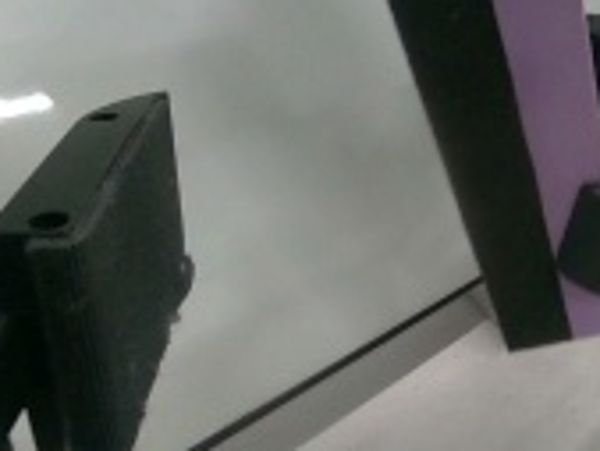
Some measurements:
Input: Estimate the camera's range to point (197, 129). Reply in plain English.
Output: Point (197, 129) is at a depth of 177 millimetres.
Input: Give me the depth of point (221, 150). Reply in plain English.
Output: The camera sees point (221, 150) at a depth of 182 millimetres.
Input: Which sits in front relative to the camera, point (271, 275) or point (544, 179)? Reply in plain English.
Output: For point (271, 275) versus point (544, 179), closer to the camera is point (544, 179).
Input: Looking at this photo, what's the depth of point (55, 253)? Reply in plain English.
Output: The z-distance from the camera to point (55, 253) is 76 millimetres.
Input: Let me know the depth of point (275, 143). Reply in plain English.
Output: The distance from the camera to point (275, 143) comes out to 193 millimetres.
Input: Point (246, 395) — depth? Reply in plain English.
Output: From the look of it, point (246, 395) is 196 millimetres from the camera.
